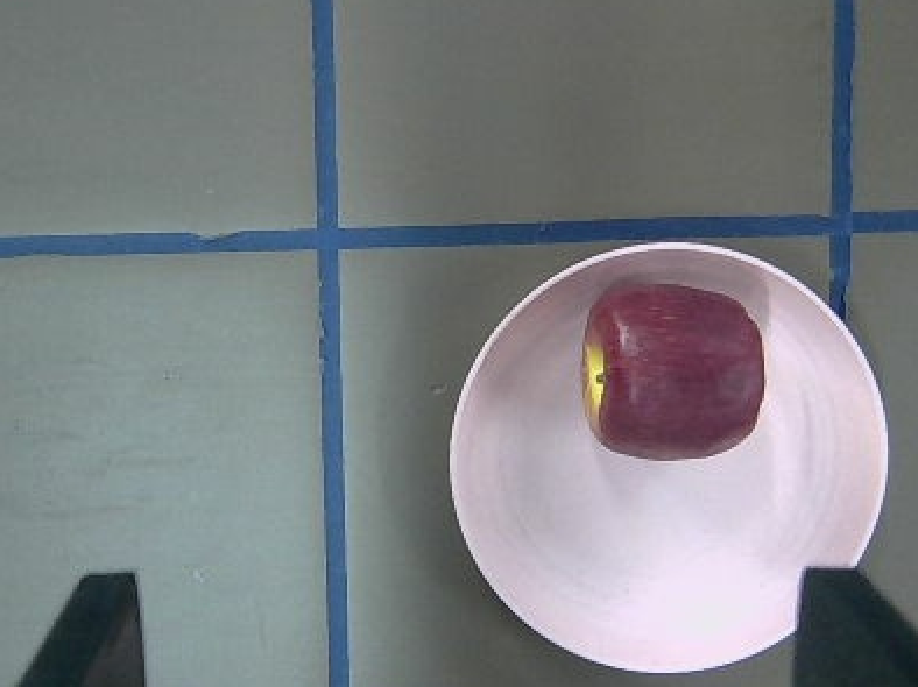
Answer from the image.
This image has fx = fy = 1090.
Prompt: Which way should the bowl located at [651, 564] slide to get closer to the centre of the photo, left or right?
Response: left

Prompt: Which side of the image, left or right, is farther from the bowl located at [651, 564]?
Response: left

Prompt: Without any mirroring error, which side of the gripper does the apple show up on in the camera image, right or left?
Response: right

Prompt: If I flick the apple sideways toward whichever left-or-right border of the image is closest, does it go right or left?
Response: right

